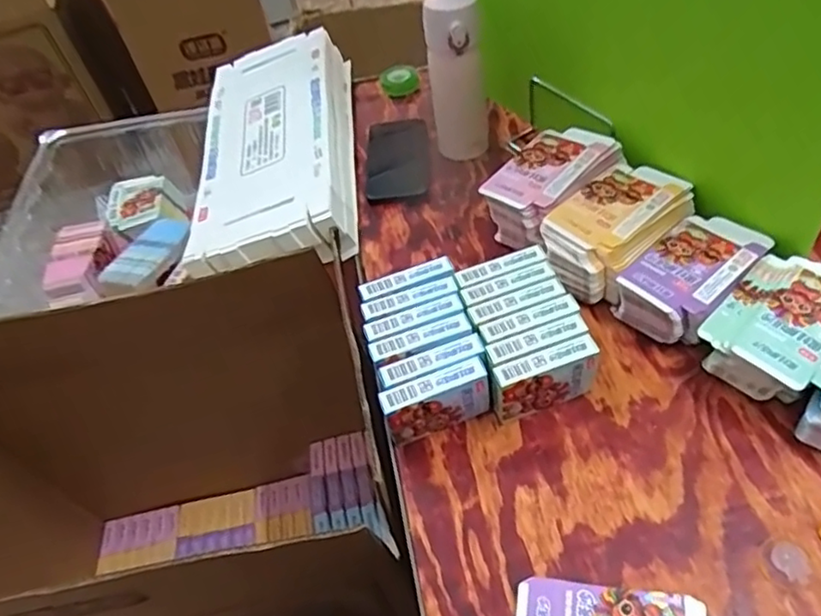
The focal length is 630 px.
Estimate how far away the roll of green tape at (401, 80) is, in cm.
93.7
